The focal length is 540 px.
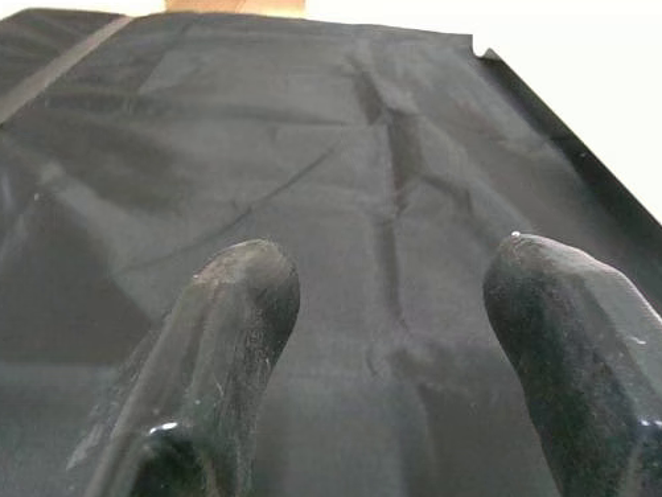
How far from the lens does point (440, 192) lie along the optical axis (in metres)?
0.350

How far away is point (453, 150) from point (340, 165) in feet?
0.291

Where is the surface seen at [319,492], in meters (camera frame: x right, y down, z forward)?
(-0.004, 0.079, 0.176)

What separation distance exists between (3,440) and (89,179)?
179 mm

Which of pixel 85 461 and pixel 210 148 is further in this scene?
pixel 210 148

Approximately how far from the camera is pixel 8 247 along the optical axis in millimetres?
266

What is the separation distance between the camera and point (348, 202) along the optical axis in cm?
33.5

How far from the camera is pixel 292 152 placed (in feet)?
1.265

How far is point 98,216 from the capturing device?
0.948ft

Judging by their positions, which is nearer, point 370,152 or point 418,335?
point 418,335

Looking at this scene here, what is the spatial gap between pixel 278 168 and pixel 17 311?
0.608 feet

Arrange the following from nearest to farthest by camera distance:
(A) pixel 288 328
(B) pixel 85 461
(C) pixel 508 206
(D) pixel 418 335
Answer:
(B) pixel 85 461
(A) pixel 288 328
(D) pixel 418 335
(C) pixel 508 206

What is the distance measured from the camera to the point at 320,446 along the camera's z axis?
0.621 feet

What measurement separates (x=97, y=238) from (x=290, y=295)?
21.1cm

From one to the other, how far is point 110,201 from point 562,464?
11.17 inches

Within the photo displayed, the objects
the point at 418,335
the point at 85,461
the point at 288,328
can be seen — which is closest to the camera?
the point at 85,461

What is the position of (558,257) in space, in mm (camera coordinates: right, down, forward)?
(34, 1, 80)

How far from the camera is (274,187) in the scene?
13.62 inches

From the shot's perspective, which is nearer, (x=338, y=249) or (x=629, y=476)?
(x=629, y=476)

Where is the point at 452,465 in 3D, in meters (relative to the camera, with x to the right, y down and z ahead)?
(0.042, 0.076, 0.188)

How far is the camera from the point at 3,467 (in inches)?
6.85

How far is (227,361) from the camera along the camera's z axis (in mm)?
66

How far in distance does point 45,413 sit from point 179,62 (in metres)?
0.395
